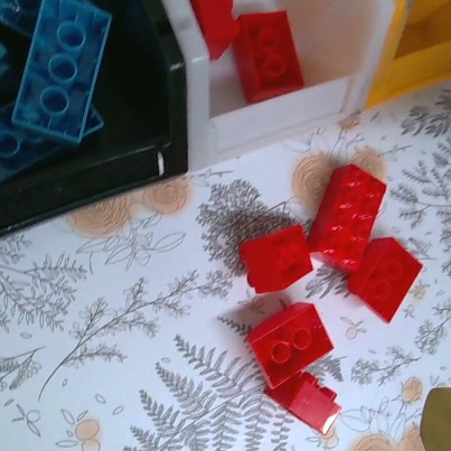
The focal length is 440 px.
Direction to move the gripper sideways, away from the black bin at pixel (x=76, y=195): right.
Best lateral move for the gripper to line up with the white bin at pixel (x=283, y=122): right.
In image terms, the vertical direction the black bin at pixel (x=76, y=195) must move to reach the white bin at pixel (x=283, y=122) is up.
